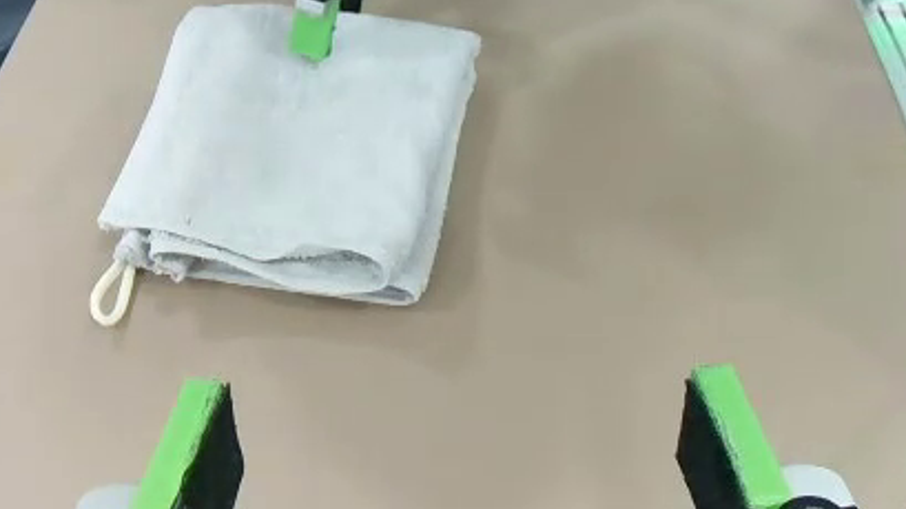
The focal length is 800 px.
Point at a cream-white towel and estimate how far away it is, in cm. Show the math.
Location: (286, 171)
Endpoints: (129, 158), (446, 193)
Size in the image = √((446 − 129)² + (193 − 158)²) = 319 px
Real size ≈ 17.3 cm
Distance = focal length × real size ÷ size in the image = 800 × 17.3 ÷ 319 = 43.4 cm
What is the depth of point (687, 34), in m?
0.497
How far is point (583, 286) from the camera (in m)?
0.389
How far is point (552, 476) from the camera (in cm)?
33.2
